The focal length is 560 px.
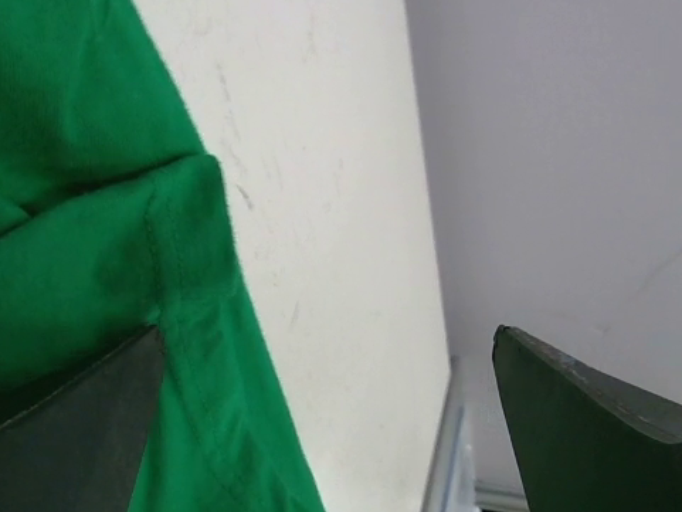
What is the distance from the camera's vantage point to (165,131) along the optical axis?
14.8cm

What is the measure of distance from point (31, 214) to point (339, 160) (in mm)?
216

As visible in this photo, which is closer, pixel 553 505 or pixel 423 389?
pixel 553 505

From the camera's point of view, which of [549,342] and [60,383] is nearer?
[60,383]

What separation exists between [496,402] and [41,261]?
0.732 meters

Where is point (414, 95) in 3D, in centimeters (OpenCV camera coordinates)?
(6.2, -13.5, 47.7)

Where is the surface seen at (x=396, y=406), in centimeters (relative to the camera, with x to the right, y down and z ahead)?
(4.3, 11.9, 43.6)

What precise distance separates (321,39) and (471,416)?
24.95 inches

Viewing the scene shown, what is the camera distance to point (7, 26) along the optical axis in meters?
0.109

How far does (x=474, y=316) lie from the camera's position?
67.4cm

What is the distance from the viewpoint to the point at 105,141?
130mm

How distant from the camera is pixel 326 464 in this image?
0.305 meters

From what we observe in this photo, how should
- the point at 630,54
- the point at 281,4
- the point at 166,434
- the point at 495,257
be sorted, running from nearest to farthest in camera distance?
the point at 166,434, the point at 281,4, the point at 630,54, the point at 495,257

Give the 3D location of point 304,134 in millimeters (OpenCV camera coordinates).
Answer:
(-18, -59, 275)

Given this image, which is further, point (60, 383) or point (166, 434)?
point (166, 434)

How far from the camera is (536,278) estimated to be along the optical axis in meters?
0.618

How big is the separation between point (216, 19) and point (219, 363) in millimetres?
123

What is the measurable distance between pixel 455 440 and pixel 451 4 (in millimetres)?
477

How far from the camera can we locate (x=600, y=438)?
8.9 centimetres

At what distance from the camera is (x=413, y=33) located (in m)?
0.493

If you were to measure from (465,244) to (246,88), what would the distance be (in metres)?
0.429

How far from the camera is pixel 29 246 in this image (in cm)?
11.3

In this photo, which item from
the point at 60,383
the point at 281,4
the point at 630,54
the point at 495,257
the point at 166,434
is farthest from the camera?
the point at 495,257
